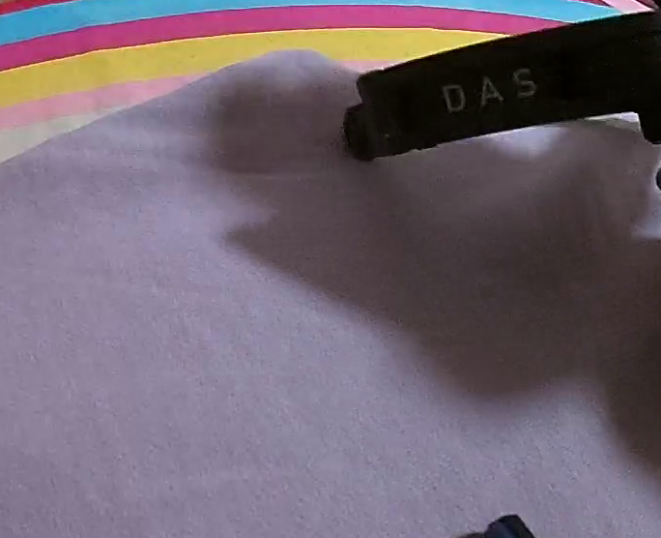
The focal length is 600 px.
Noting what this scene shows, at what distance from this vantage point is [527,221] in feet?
0.591

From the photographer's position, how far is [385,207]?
17.6 centimetres

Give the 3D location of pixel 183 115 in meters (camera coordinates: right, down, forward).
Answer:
(-0.045, -0.050, 0.182)

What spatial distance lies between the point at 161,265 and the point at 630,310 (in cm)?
13.4

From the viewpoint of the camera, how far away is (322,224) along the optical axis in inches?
6.67

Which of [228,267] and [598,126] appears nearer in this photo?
[228,267]

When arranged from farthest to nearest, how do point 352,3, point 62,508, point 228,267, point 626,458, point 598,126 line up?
point 352,3 > point 598,126 > point 228,267 > point 626,458 > point 62,508

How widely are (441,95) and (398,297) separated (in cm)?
5.3

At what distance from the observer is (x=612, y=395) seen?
0.142 metres

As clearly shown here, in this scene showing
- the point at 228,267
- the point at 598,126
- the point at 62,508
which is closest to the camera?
the point at 62,508

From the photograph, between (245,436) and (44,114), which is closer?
(245,436)

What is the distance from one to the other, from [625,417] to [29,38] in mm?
330

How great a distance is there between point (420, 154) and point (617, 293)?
3.02 inches

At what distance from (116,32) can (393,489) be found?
0.904ft

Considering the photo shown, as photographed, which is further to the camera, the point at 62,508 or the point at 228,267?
the point at 228,267

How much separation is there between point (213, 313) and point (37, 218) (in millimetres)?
57

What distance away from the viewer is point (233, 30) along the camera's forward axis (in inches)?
11.72

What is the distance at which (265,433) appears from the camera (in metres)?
0.126

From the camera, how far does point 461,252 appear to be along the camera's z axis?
0.168 m

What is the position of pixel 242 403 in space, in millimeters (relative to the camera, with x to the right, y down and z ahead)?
(-20, 30, 131)

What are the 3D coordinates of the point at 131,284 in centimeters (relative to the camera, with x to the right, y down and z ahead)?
(-5.1, 0.3, 14.8)

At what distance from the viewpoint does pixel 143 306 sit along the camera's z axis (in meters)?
0.145

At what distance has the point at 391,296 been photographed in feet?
0.508
